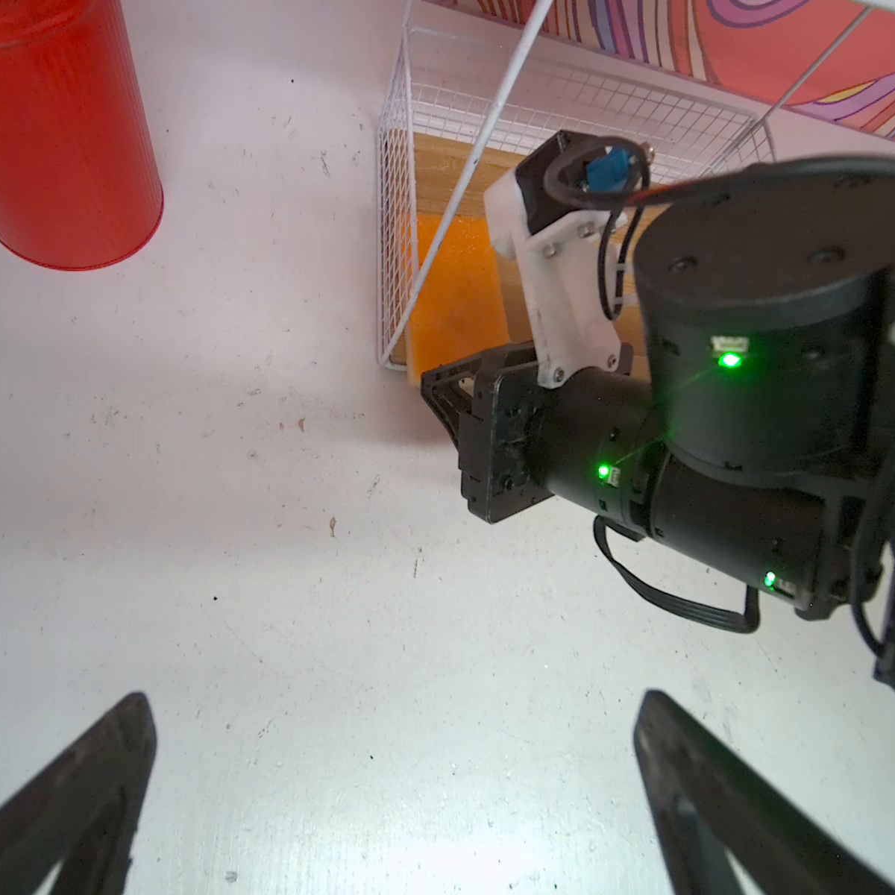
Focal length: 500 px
How far am I from the red cup seen at (9, 79), measured at the fingertips? [centimeters] Leave out the unit.
Answer:
27.1
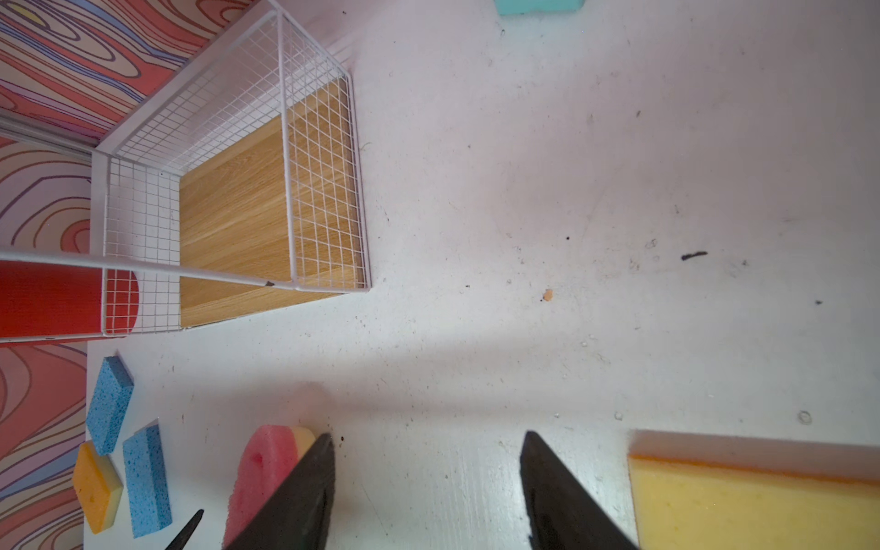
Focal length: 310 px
How far am I from the pink sponge seen at (276, 448), measured at the fingertips? [centimeters] Leave out the unit.
Answer:
20.5
